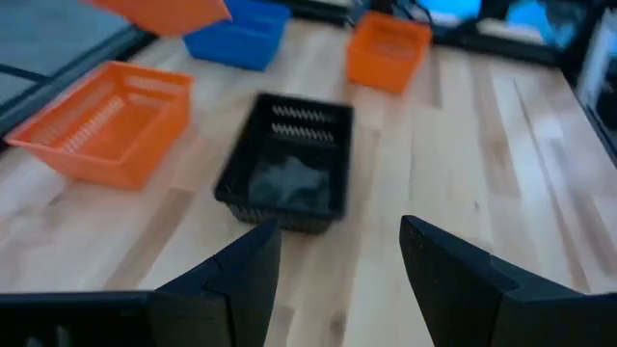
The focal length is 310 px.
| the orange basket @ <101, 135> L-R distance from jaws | left by 26 cm |
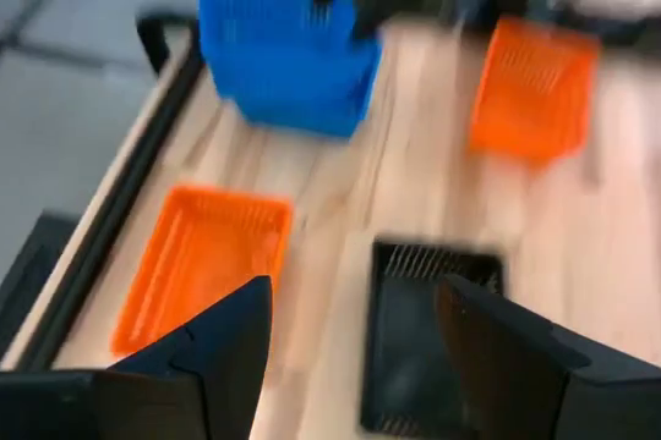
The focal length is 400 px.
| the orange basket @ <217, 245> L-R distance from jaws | left by 11 cm |
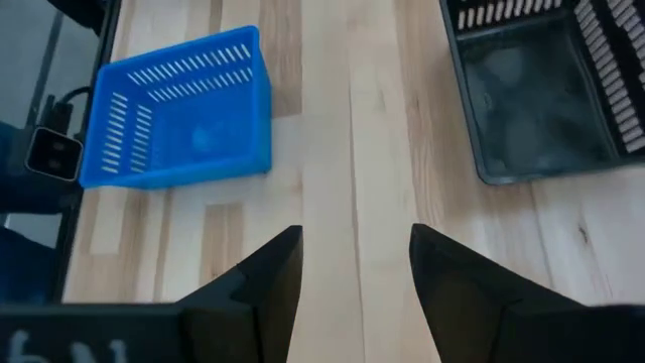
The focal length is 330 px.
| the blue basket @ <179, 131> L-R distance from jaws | left by 15 cm |
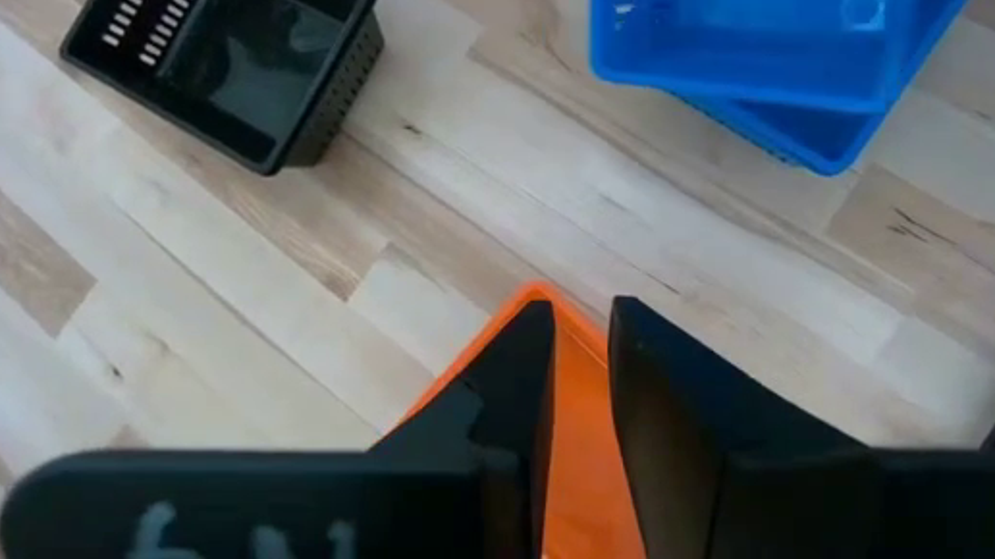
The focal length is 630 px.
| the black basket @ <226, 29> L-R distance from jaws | left by 20 cm |
